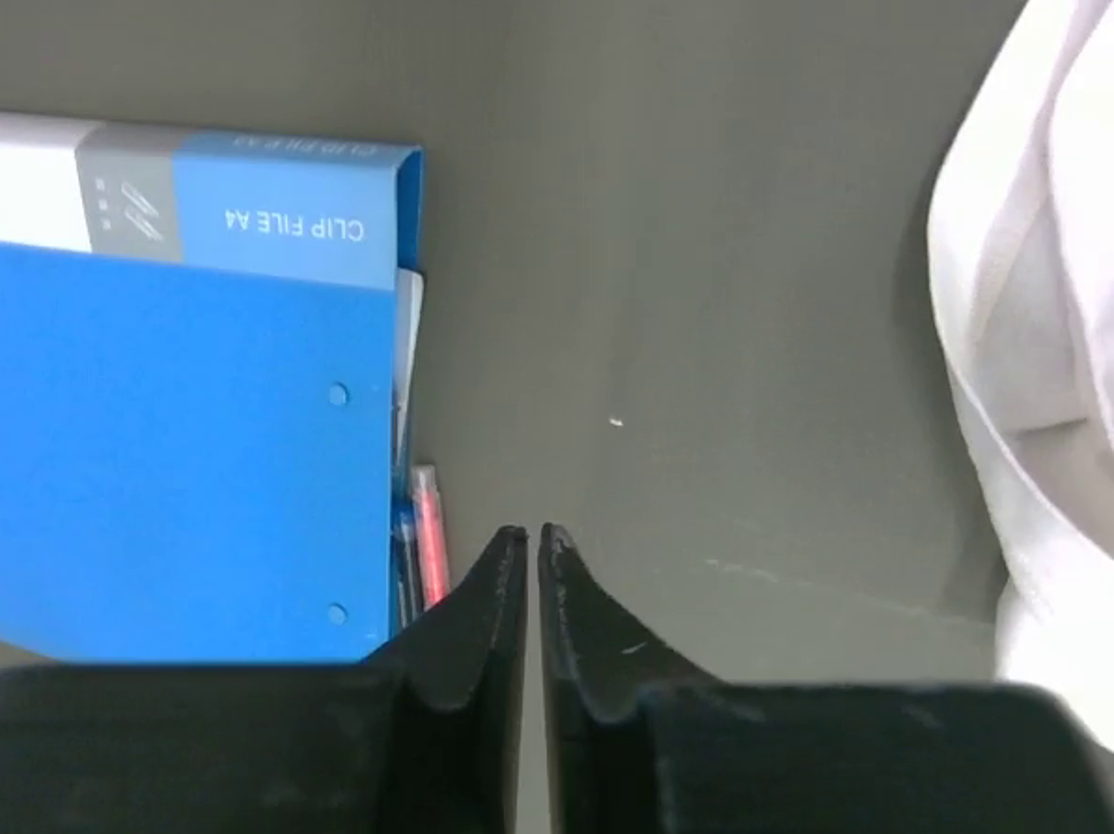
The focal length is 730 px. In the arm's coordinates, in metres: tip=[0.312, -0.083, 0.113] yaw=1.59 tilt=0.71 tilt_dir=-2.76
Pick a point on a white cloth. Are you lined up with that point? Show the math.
White cloth: at (1040, 374)
Spot straight below the gripper: (619, 446)
Gap right in the picture ~ 0.116 m
Gap up in the picture ~ 0.027 m
Picture right, in the arm's axes = (cos(yaw), sin(yaw)) = (cos(1.59), sin(1.59)) = (-0.019, 1.000)
Picture up, in the arm's axes = (-sin(yaw), cos(yaw)) = (-1.000, -0.019)
Move = gap right * picture right + gap up * picture up = 0.116 * (-0.019, 1.000) + 0.027 * (-1.000, -0.019) = (-0.029, 0.115) m
Goal = tip + move = (0.312, -0.083) + (-0.029, 0.115) = (0.283, 0.032) m
Distance to move = sqrt((-0.029)**2 + 0.115**2) = 0.119 m
Lined up (within 0.02 m)? 0.119 >= 0.02, so no
